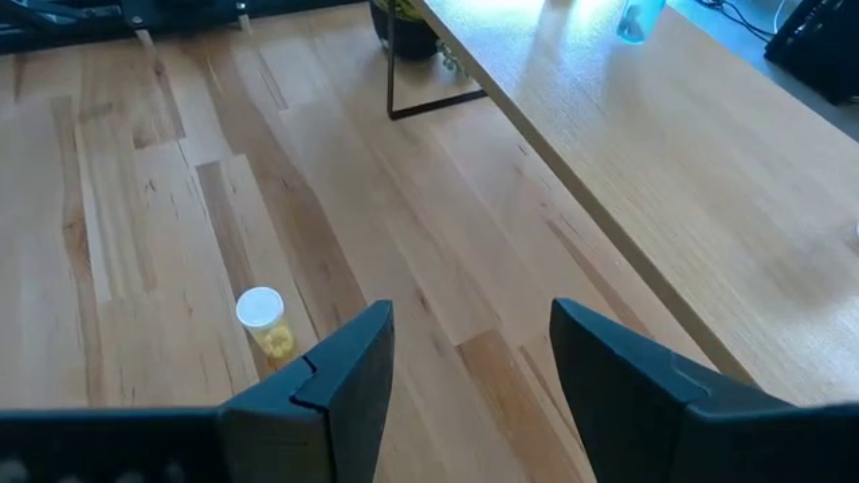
The small yellow bottle @ (261, 309) would linger in the frame longest under a pan in which direction, right or left?

left

If the photo were rotated 180 degrees, which side of the blue bottle @ (642, 20) would the small yellow bottle @ (261, 309) be on, left or right?

right

Moving the blue bottle @ (642, 20) away from the photo's centre by pushing: which side is the pusher on, right or left?

left

